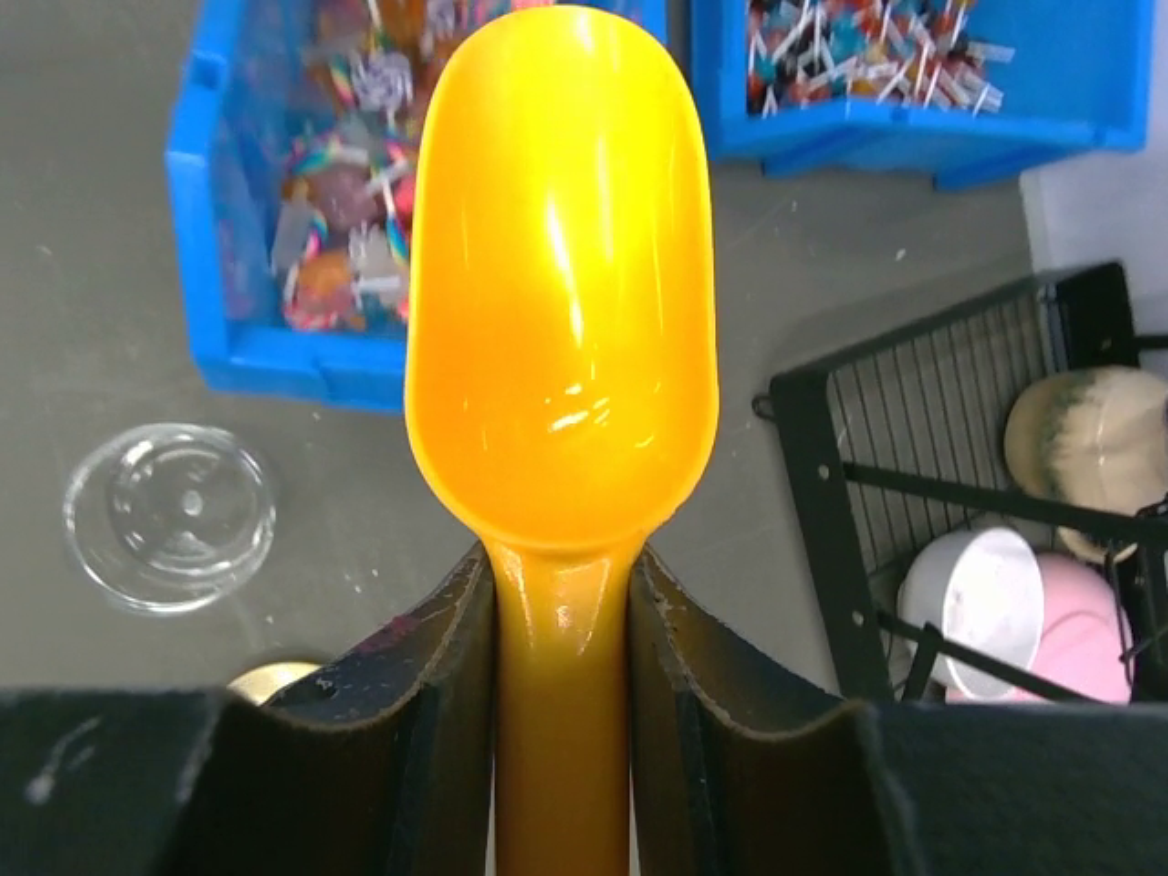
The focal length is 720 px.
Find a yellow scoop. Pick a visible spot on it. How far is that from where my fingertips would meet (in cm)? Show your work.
Where the fingertips would meet: pixel (565, 541), depth ≈ 14.9 cm
Yellow scoop: pixel (561, 365), depth ≈ 13.4 cm
Forward = object depth - fingertip depth = 13.4 - 14.9 = -1.5 cm
Right of the fingertips ≈ -0.1 cm
Down from the fingertips ≈ -3.5 cm
Distance = √(forward² + right² + down²) = √((-1.5)² + (-0.1)² + (-3.5)²) = 3.8 cm
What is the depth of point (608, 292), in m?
0.137
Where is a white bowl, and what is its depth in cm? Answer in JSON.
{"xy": [975, 583], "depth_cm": 45.3}
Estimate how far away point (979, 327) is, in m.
0.512
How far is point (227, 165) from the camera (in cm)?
22.4
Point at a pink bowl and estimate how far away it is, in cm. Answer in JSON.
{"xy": [1081, 646], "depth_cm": 52.5}
